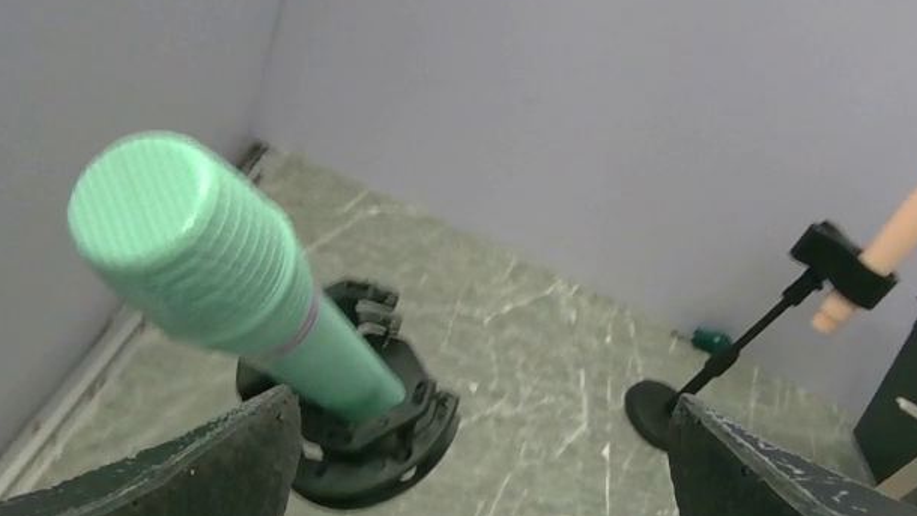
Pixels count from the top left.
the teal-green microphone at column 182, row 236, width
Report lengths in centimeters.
It measures about 4.0 centimeters.
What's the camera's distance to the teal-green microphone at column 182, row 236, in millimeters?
141 millimeters, roughly.
